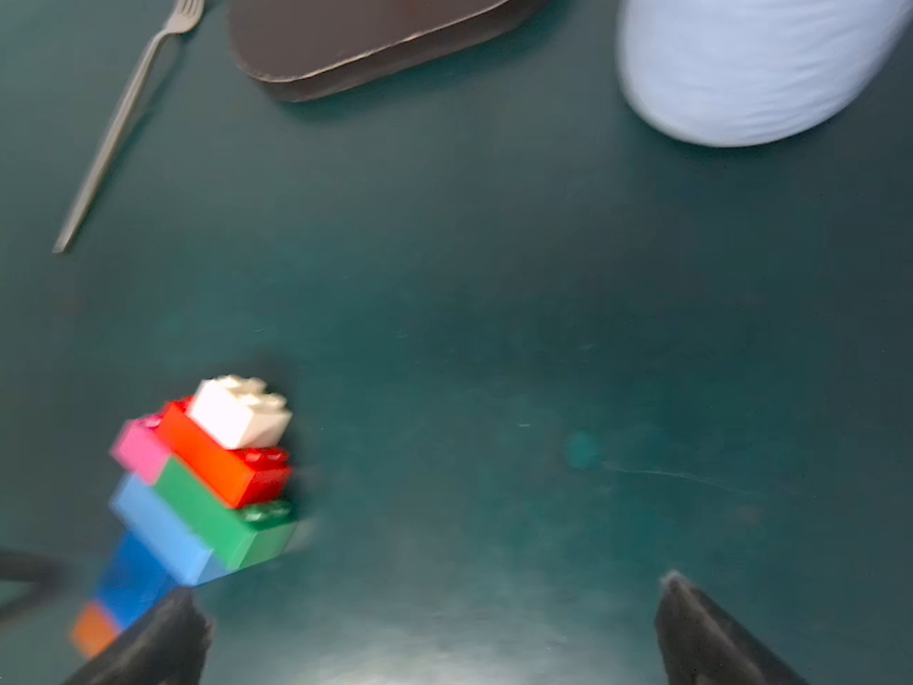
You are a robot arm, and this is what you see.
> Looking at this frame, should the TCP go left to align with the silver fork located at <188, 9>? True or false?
true
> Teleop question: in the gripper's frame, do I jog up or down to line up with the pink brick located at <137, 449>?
down
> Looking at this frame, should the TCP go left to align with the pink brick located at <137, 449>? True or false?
true
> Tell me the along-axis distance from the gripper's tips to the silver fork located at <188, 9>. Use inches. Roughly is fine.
14 in
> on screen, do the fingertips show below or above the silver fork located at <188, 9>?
below
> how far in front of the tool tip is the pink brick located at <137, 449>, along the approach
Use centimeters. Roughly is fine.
14 cm
